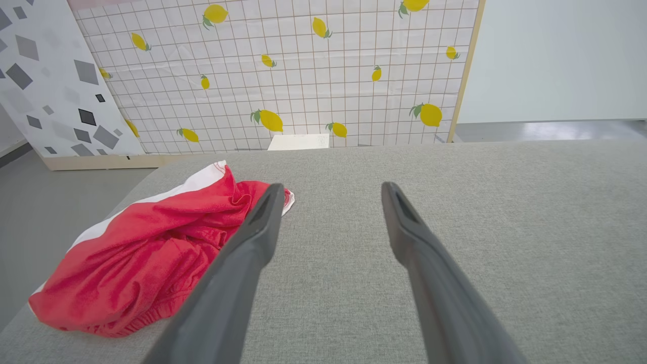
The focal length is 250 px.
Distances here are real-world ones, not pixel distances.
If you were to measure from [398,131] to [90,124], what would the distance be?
1.231 m

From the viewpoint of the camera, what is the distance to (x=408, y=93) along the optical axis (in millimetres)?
842

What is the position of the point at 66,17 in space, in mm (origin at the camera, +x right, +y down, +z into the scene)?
(-811, -490, 734)

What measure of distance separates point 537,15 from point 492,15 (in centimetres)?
16.5

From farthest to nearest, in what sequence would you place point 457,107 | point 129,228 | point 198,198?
point 457,107, point 198,198, point 129,228

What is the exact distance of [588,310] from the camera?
0.186 m

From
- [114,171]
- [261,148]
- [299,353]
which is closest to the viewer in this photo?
[299,353]

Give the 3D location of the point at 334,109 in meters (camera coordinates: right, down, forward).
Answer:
(0.046, -0.227, 0.889)

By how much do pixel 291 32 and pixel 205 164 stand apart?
1.746 ft

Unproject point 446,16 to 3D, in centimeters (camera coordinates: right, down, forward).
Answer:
(36.7, -45.5, 70.9)

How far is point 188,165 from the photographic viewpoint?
1.449 feet

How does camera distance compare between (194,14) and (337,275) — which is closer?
(337,275)

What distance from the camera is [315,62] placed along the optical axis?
79.9 cm

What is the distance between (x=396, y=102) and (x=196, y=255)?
815 mm

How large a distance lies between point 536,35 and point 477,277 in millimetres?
1098

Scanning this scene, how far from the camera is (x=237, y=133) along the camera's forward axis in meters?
0.965

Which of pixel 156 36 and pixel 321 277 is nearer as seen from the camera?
pixel 321 277

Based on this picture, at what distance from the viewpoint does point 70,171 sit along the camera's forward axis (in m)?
1.144

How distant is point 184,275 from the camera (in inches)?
8.01

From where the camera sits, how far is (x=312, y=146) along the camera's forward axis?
2.900 feet

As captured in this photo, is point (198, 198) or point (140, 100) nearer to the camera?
point (198, 198)

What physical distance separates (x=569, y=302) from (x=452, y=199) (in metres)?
0.139

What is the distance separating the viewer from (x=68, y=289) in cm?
17.1
